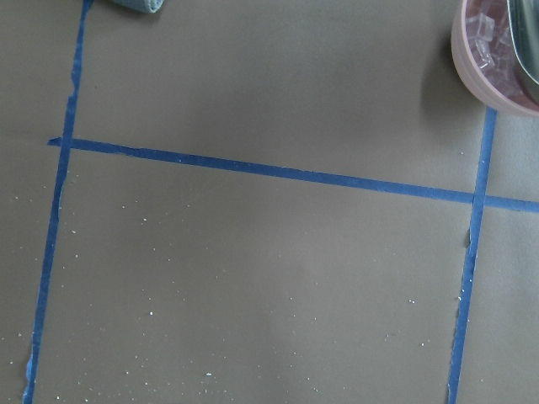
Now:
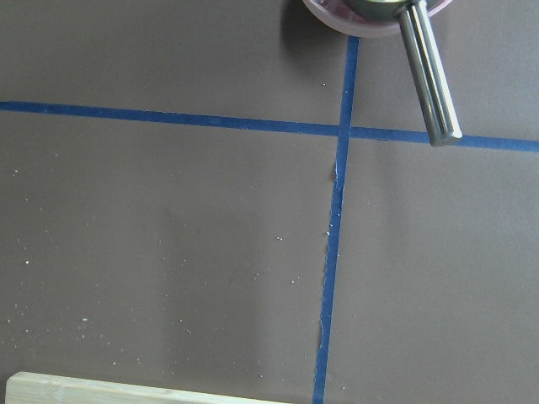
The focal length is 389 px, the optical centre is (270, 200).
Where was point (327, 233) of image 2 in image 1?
[458, 298]
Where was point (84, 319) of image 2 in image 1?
[208, 373]
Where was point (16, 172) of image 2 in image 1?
[145, 220]
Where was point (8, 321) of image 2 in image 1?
[127, 372]
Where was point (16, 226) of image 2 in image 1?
[141, 276]
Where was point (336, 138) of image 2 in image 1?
[471, 205]
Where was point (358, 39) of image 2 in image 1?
[496, 111]
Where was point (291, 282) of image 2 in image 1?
[421, 344]
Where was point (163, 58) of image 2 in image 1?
[303, 117]
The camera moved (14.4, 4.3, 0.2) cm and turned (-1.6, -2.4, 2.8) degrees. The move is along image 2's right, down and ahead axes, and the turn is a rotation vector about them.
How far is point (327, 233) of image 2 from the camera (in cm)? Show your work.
In image 1: (458, 298)
Lens distortion: small
With the camera's turn undone = (458, 298) rotated by (1.6, 2.4, -2.8) degrees = (482, 279)
Shift in x = 482 - 327 = 155 px
Pixels from centre = 482 - 270 = 212 px
Depth = (focal length * move right - pixels from centre * move ahead) / shift = (389 * 14.4 - 212 * 0.2) / 155 = (5601.6 - 42.4) / 155 = 5559.2 / 155 = 35.9 cm
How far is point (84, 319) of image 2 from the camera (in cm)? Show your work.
In image 1: (208, 373)
Lens distortion: small
With the camera's turn undone = (208, 373) rotated by (1.6, 2.4, -2.8) degrees = (233, 362)
Shift in x = 233 - 84 = 149 px
Pixels from centre = 233 - 270 = -37 px
Depth = (focal length * move right - pixels from centre * move ahead) / shift = (389 * 14.4 - (-37) * 0.2) / 149 = (5601.6 - (-7.4)) / 149 = 5609 / 149 = 37.6 cm
